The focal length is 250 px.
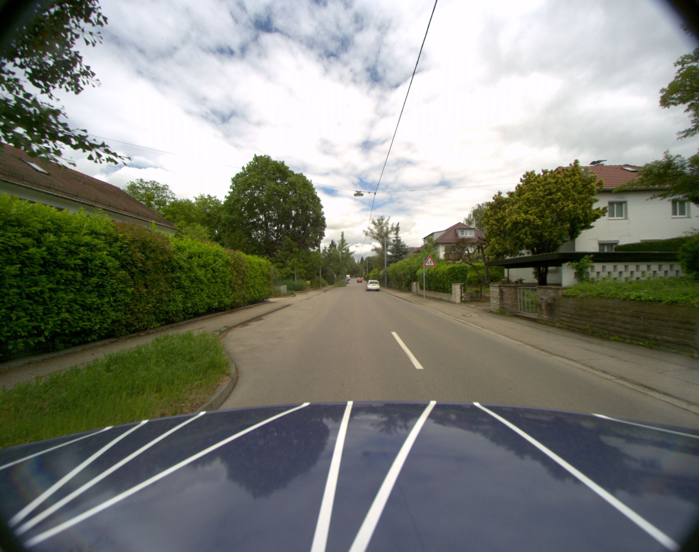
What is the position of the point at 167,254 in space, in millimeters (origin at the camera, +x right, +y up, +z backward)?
(-5548, 738, -7438)

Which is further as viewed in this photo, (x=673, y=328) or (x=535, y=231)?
(x=535, y=231)

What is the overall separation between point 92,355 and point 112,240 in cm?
271

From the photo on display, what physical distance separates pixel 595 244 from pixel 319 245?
30.4m

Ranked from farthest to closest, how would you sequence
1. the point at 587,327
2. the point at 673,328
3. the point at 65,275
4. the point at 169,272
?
the point at 169,272 → the point at 587,327 → the point at 65,275 → the point at 673,328

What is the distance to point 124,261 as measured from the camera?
6.16m

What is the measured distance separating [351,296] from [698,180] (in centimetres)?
2024

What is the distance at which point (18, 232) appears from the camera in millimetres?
4385

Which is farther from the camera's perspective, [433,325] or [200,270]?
[200,270]

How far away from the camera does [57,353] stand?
4889 mm

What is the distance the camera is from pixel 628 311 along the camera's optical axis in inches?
209

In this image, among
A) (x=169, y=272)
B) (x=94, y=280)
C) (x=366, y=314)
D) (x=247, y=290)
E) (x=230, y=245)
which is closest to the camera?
(x=94, y=280)

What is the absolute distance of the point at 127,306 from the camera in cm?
634

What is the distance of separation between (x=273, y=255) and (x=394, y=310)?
30498 millimetres

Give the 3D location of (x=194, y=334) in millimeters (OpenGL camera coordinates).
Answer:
(-4792, -1698, -7524)

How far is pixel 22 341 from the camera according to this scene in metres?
4.40

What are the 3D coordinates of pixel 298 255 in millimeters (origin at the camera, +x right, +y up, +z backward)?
(-7604, 3348, -35767)

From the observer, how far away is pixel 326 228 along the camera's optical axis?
124 feet

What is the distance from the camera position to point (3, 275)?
412 centimetres

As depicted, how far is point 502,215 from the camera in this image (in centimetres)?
1487

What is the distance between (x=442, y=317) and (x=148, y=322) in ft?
34.2

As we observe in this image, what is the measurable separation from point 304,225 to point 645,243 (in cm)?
4005
